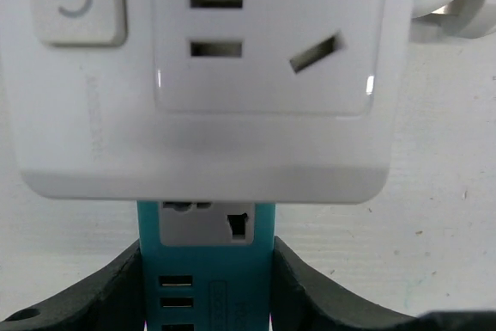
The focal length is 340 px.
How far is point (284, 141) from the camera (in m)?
0.07
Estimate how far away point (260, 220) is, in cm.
12.1
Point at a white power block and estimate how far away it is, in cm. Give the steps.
Position in the image: (235, 88)
Endpoints: (7, 89), (397, 89)
Span in pixels = 397 − 7 = 390 px
Real span ≈ 8.0 cm
Distance from the camera = focal length × real span ÷ span in pixels = 340 × 8.0 ÷ 390 = 7.0 cm
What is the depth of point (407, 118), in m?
0.15
